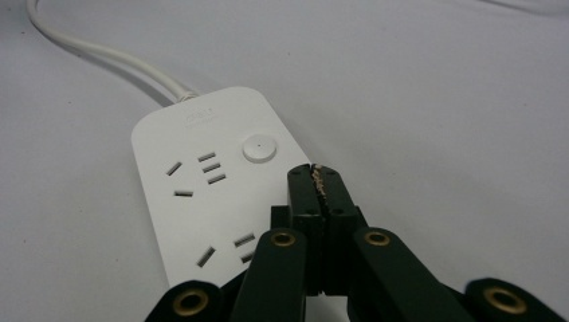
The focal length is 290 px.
From the camera's viewpoint, the closer of point (121, 28) and the strip near (195, 187) is the strip near (195, 187).
From the viewpoint of this photo, the round button near (259, 146) is 13 cm away.
Judging by eye, point (55, 289) is 13 cm from the camera.
Of the two, point (246, 74) and point (285, 254), the farther is point (246, 74).
In camera coordinates, point (397, 201) has a depth of 15 cm.
In this image, the depth of point (291, 128) is roughly 18 cm.
The camera sees point (218, 110) at a depth of 14 cm.
distance from point (291, 128) to the round button near (259, 146) is roughly 6 cm
